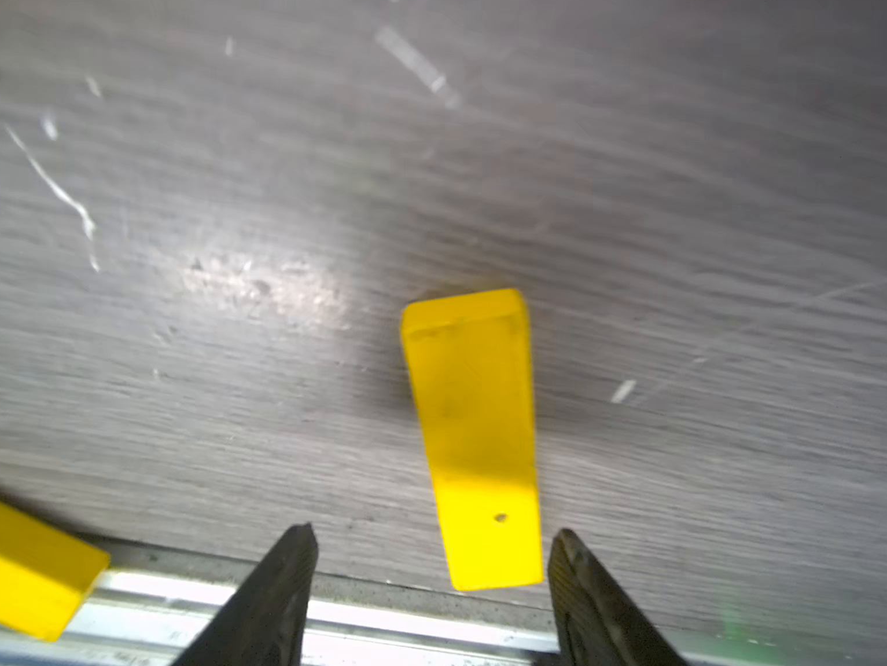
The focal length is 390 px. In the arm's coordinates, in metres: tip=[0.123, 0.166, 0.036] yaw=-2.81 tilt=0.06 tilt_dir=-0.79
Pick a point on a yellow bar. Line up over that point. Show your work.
Yellow bar: at (473, 432)
Where the gripper would land: (452, 501)
Offset right in the image ~ 0.005 m
Offset up in the image ~ 0.023 m
Image right, in the arm's axes = (cos(yaw), sin(yaw)) = (cos(-2.81), sin(-2.81)) = (-0.946, -0.326)
Image up, in the arm's axes = (-sin(yaw), cos(yaw)) = (0.326, -0.946)
Move = offset right * image right + offset up * image up = 0.005 * (-0.946, -0.326) + 0.023 * (0.326, -0.946) = (0.003, -0.023) m
Goal = tip + move = (0.123, 0.166) + (0.003, -0.023) = (0.126, 0.143) m
Distance to move = sqrt(0.003**2 + (-0.023)**2) = 0.023 m
Already lined up (within 0.02 m)? 0.023 >= 0.02, so no
